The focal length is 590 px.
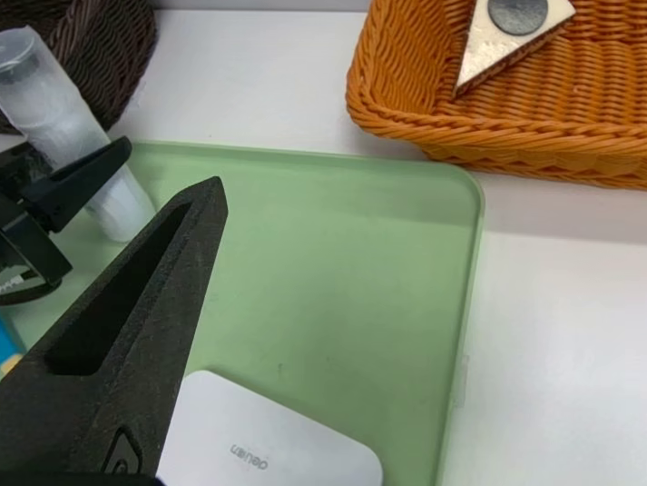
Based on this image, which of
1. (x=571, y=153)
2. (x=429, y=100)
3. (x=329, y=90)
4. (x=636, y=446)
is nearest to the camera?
(x=636, y=446)

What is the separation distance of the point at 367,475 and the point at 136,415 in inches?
9.49

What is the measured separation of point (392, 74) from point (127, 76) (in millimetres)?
254

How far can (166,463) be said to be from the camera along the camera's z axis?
32.9cm

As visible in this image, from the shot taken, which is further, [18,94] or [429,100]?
[429,100]

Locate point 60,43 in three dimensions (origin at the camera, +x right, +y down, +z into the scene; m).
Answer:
(-0.177, -0.137, 0.420)

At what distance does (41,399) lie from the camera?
0.074 m

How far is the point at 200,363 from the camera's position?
385 millimetres

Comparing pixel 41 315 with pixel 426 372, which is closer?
pixel 426 372

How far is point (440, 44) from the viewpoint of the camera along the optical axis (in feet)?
1.450

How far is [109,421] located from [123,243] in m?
0.395

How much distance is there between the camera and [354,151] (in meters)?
0.440

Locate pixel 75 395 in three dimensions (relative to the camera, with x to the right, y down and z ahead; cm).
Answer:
(-2.9, 1.8, 7.4)

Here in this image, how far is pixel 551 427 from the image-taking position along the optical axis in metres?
0.311

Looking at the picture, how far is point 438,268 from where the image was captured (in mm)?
372

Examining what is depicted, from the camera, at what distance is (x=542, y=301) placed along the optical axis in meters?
0.347

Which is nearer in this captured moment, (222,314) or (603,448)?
(603,448)

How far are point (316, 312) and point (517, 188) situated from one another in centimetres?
15.9

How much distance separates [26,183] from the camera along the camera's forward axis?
37.1 centimetres

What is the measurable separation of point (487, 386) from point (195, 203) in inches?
10.46

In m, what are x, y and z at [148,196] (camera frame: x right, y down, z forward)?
(-0.131, -0.036, 0.466)

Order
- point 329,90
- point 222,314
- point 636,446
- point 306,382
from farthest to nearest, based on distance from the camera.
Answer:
1. point 329,90
2. point 222,314
3. point 306,382
4. point 636,446

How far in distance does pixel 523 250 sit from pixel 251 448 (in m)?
0.200
